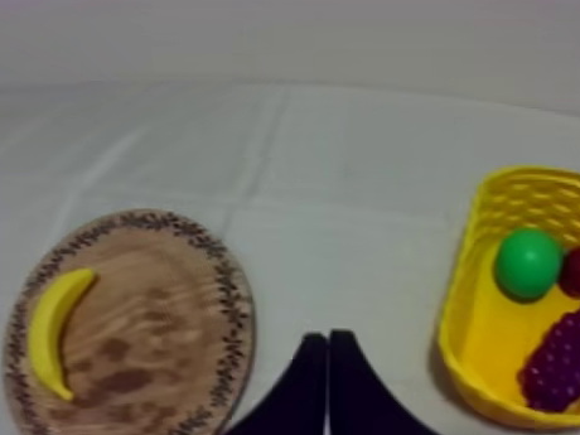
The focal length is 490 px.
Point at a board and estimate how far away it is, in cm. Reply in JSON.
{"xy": [154, 342], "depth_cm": 45.9}
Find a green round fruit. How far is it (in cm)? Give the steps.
Pixel: (528, 262)
Opposite edges: (517, 300), (538, 229)
Span in pixels = √((538 - 517)² + (300 - 229)²) = 74 px
Actual span ≈ 6.9 cm
Depth = focal length · actual span / span in pixels = 490 · 6.9 / 74 = 45.7 cm
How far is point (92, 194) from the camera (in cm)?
56.4
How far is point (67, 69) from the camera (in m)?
0.682
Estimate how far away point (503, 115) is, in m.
0.596
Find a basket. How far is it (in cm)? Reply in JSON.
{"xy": [478, 342], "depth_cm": 44.1}
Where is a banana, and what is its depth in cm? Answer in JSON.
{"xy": [57, 327], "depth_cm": 45.2}
